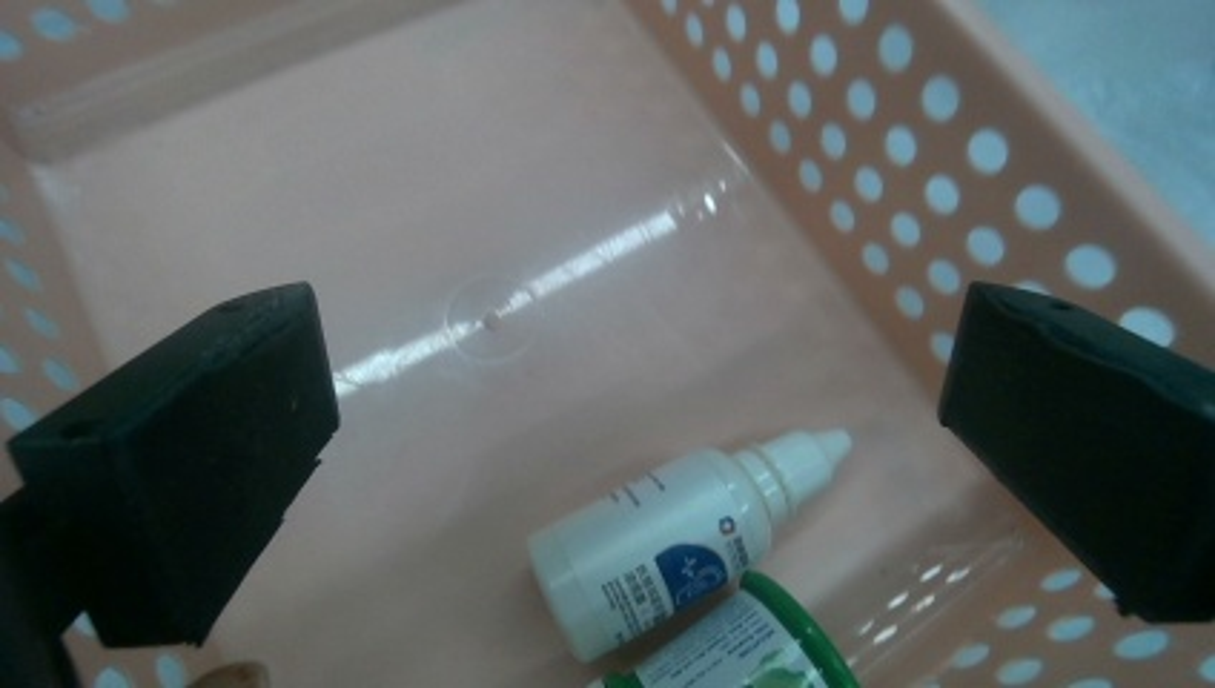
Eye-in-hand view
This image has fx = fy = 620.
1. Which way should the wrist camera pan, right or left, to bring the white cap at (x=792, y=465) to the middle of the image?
Right
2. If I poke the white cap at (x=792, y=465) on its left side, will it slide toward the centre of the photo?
No
